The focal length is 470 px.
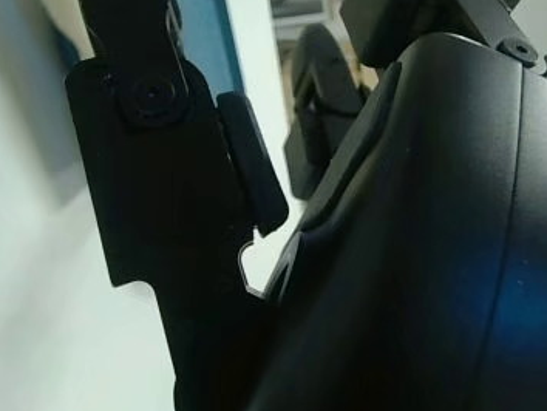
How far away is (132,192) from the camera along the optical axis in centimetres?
7.0

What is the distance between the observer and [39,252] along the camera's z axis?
0.172 meters

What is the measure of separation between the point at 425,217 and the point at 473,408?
0.068ft

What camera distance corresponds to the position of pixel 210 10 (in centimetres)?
34.1

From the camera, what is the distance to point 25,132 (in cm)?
16.3

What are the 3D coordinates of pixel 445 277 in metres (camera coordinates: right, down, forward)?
(0.020, 0.008, 0.055)

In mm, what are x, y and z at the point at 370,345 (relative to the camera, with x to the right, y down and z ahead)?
(11, 15, 55)

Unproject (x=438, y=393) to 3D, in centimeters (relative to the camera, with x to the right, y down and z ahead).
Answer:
(1.8, 2.0, 5.3)

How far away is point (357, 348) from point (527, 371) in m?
0.019

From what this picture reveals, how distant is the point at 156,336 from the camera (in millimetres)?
256

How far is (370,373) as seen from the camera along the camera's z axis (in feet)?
0.178

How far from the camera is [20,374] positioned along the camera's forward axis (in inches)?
6.45

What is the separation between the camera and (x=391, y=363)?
0.054 meters

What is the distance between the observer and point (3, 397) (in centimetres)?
15.7
